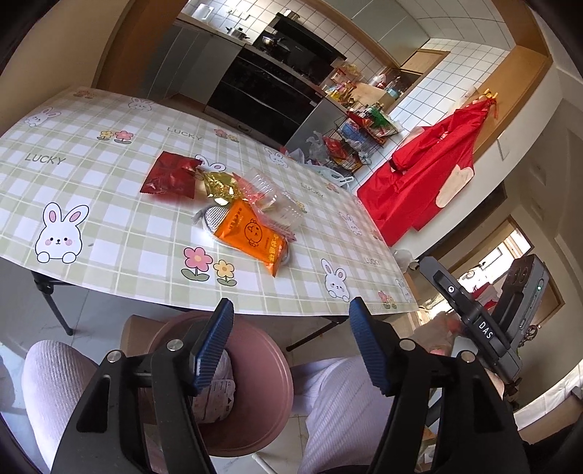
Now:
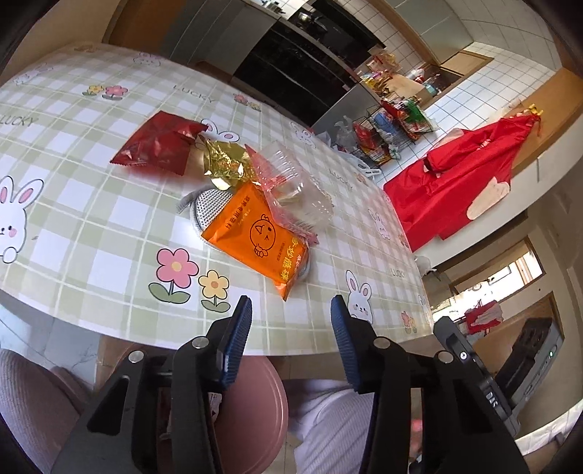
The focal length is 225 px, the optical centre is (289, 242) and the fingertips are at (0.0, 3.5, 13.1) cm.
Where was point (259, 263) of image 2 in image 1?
[253, 250]
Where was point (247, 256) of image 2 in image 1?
[245, 246]
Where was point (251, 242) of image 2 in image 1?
[246, 237]
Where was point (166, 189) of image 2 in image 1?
[182, 209]
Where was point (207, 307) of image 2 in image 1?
[221, 282]
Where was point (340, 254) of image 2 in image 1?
[315, 247]
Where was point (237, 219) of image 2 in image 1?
[235, 223]
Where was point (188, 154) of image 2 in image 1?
[194, 184]
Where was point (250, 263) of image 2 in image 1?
[247, 250]
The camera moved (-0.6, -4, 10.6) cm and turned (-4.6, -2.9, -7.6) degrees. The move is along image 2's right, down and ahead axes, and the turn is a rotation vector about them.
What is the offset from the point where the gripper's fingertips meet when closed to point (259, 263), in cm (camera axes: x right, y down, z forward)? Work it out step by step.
Same point in image 1: (253, 250)
Lens distortion: small
With the camera's turn undone = (253, 250) rotated by (4.6, 2.9, 7.6) degrees = (265, 228)
Shift in y = 228 − 263 = -35 px
Pixels from centre = 228 − 242 = -14 px
Depth = (focal length × move down − pixels from centre × move ahead) ÷ shift = (225 × (-4) − (-14) × 10.6) ÷ (-35) = (-900 − (-148.4)) ÷ (-35) = -751.6 ÷ (-35) = 21.5 cm
Right of the camera ≈ -3.0 cm
Down from the camera ≈ 2.1 cm
Offset = (right, down, depth) − fingertips = (-3.0, 2.1, 21.5) − (0.0, 3.5, 13.1) = (-3.0, -1.4, 8.4) cm
Between the fingers? no
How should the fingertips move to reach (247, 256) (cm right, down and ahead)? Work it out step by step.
Same point in image 1: (245, 246)
Lens distortion: small
With the camera's turn undone = (245, 246) rotated by (4.6, 2.9, 7.6) degrees = (258, 223)
Shift in y = 223 − 256 = -33 px
Pixels from centre = 223 − 242 = -19 px
Depth = (focal length × move down − pixels from centre × move ahead) ÷ shift = (225 × (-4) − (-19) × 10.6) ÷ (-33) = (-900 − (-201.4)) ÷ (-33) = -698.6 ÷ (-33) = 21.2 cm
Right of the camera = (x − centre x) × depth ÷ focal length = (247 − 289) × 21.2 ÷ 225 = -4.0 cm
Down from the camera = (y − centre y) × depth ÷ focal length = (256 − 242) × 21.2 ÷ 225 = 1.3 cm
Offset = (right, down, depth) − fingertips = (-4.0, 1.3, 21.2) − (0.0, 3.5, 13.1) = (-4.0, -2.2, 8.1) cm
Between the fingers? no
